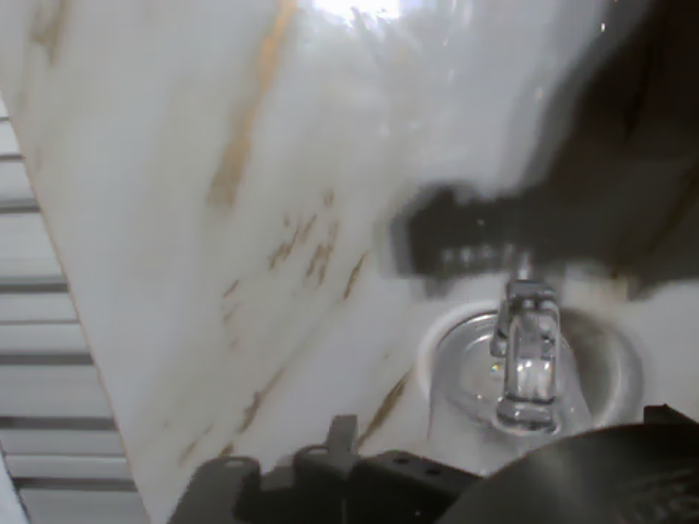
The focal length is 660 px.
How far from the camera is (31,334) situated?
0.37m

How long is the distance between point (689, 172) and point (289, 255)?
18.7 centimetres

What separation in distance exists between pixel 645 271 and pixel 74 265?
0.28m

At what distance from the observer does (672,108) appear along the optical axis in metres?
0.27

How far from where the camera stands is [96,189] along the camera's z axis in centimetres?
32.8

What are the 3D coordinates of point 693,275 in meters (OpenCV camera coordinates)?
(0.161, 0.006, 0.300)

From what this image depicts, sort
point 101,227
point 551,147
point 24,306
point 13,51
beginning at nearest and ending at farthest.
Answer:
point 551,147 → point 13,51 → point 101,227 → point 24,306

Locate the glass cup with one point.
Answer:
(471, 382)

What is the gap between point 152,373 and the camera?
0.37 m

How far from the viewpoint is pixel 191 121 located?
0.31 metres

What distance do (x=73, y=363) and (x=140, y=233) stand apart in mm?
96

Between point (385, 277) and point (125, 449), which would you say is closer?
point (385, 277)

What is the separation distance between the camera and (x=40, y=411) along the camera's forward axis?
395 mm

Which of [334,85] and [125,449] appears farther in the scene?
[125,449]

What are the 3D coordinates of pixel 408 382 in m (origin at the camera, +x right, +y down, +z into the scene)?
(0.031, 0.064, 0.347)

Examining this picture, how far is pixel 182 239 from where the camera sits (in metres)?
0.33

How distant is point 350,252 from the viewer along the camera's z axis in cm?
32.1

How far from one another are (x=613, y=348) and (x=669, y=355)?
27mm
